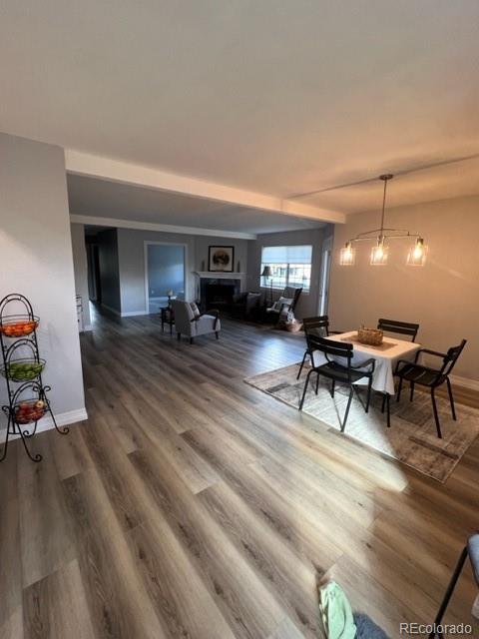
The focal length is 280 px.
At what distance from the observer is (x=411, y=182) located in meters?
3.00

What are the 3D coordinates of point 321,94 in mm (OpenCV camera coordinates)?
(447, -1222, 1523)

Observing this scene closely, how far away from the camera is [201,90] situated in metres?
1.52

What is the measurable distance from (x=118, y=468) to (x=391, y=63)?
2885 millimetres

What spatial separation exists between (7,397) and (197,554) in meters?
1.98

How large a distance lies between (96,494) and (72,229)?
562cm

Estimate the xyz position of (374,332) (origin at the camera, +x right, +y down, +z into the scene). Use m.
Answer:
(1.49, 0.15, 3.09)

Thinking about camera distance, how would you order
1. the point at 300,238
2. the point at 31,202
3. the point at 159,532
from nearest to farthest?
the point at 159,532
the point at 31,202
the point at 300,238

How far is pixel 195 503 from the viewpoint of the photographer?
1778 mm

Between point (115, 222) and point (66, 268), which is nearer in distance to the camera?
point (66, 268)

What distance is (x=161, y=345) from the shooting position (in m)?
5.16

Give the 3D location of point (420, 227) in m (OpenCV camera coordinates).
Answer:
(2.58, -1.32, 4.00)

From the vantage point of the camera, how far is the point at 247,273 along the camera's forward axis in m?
9.38

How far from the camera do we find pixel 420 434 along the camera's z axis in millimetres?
2562

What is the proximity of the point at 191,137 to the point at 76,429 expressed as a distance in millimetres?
2644

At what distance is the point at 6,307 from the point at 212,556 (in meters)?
2.28

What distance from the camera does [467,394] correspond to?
351cm

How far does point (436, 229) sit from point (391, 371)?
2.42 metres

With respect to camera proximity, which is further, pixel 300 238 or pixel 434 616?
pixel 300 238

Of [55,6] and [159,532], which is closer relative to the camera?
[55,6]

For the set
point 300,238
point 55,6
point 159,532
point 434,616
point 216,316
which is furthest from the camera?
point 300,238

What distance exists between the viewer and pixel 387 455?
2.27m

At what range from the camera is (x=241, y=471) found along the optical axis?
206 centimetres
